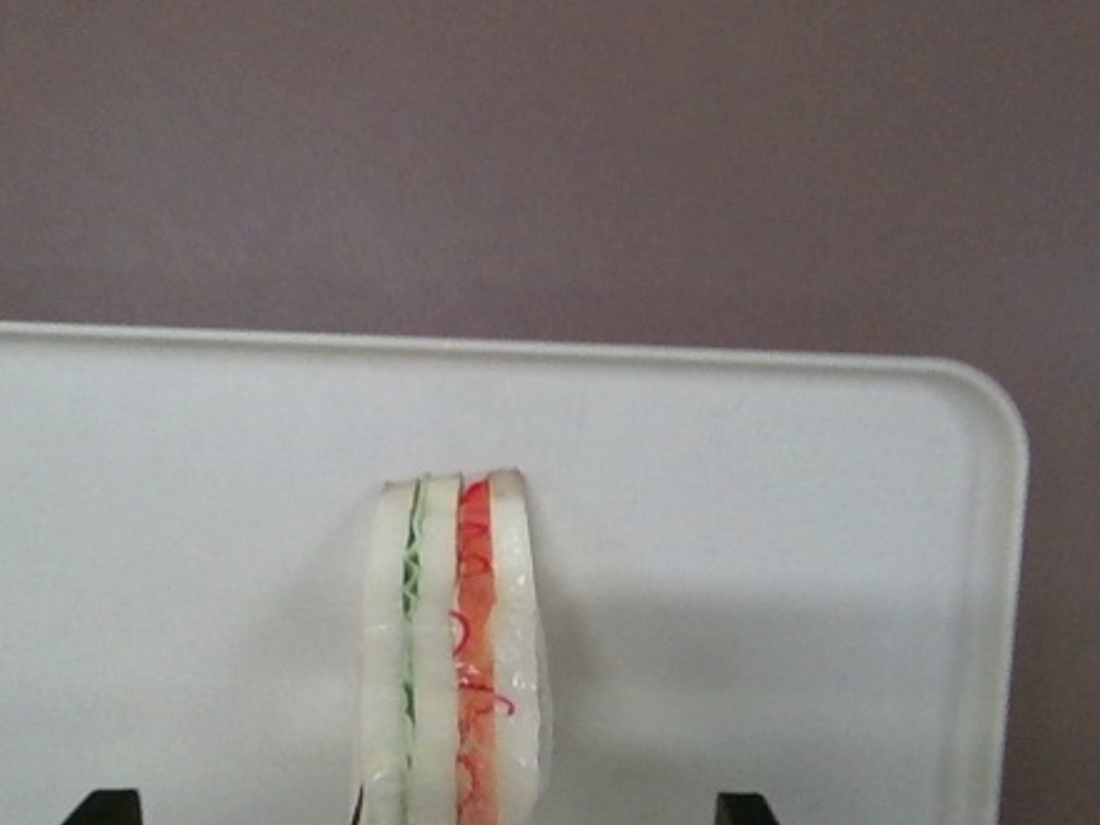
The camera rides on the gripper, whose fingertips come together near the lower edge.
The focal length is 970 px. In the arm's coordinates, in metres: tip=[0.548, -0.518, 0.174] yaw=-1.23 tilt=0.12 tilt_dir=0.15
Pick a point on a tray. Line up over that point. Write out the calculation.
Tray: at (116, 518)
Spot straight below the gripper: (455, 664)
Gap right in the picture: about -0.114 m
Gap up in the picture: about 0.038 m
Picture right, in the arm's axes = (cos(yaw), sin(yaw)) = (cos(-1.23), sin(-1.23)) = (0.334, -0.942)
Picture up, in the arm's axes = (-sin(yaw), cos(yaw)) = (0.942, 0.334)
Move = gap right * picture right + gap up * picture up = -0.114 * (0.334, -0.942) + 0.038 * (0.942, 0.334) = (-0.002, 0.120) m
New position = tip + move = (0.548, -0.518) + (-0.002, 0.120) = (0.546, -0.398) m
Distance to move = sqrt((-0.002)^2 + 0.120^2) = 0.120 m
Lined up before the move (within 0.02 m)? 0.120 >= 0.02, so no
